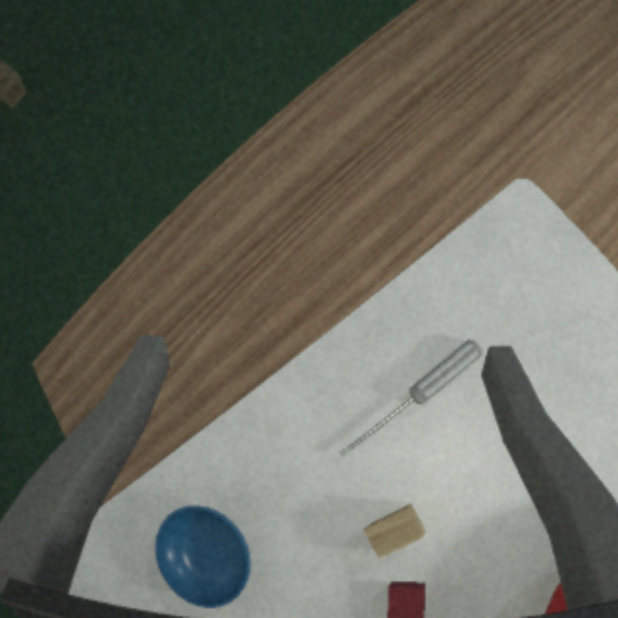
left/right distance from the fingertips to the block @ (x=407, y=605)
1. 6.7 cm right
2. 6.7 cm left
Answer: 1.
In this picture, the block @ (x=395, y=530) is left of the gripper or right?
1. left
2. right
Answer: 2.
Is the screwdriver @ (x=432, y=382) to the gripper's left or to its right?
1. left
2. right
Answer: 2.
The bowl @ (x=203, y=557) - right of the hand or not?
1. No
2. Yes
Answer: 1.
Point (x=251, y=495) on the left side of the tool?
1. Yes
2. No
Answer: 1.
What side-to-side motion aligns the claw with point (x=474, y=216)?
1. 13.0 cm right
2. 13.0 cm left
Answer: 1.
